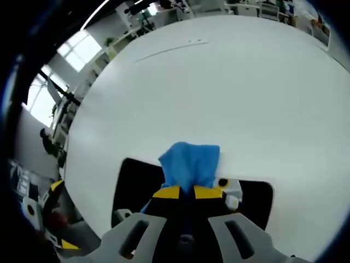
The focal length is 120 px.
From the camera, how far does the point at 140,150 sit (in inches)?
7.26

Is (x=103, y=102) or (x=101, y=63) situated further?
(x=101, y=63)

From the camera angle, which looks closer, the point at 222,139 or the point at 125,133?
the point at 222,139

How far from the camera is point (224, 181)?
11.7 cm

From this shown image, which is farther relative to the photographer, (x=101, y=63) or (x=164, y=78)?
(x=101, y=63)

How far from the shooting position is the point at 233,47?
22.2 cm

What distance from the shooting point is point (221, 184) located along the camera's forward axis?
0.383 ft

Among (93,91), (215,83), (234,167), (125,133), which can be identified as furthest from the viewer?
(93,91)

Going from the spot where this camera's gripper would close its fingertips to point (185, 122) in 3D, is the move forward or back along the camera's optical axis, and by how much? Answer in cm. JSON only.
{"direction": "forward", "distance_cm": 4.9}

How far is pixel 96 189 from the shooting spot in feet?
0.615

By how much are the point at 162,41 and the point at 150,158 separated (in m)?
0.503

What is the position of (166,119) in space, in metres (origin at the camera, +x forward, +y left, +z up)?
(0.191, 0.024, 0.023)

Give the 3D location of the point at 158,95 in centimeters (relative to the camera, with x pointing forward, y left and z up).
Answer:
(22.5, 4.5, 7.9)

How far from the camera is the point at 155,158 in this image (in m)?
0.168

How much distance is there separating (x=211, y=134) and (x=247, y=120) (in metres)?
0.057

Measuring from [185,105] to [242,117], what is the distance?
0.094 meters

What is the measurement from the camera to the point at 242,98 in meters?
0.157

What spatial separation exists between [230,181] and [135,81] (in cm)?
33.0

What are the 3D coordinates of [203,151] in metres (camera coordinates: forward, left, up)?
(0.119, -0.023, -0.018)

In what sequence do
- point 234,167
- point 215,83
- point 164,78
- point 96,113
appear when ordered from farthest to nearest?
1. point 96,113
2. point 164,78
3. point 215,83
4. point 234,167

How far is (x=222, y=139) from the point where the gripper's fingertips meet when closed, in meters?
0.067

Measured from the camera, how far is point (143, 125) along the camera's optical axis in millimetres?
205

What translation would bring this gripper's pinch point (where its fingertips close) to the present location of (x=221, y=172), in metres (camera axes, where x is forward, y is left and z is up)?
(0.001, -0.038, 0.008)

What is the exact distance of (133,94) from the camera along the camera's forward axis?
0.263 m

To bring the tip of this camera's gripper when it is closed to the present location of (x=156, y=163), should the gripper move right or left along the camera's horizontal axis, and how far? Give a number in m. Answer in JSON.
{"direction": "left", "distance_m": 0.046}

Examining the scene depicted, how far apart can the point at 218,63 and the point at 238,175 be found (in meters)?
0.223

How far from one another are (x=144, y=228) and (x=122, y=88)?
364 millimetres
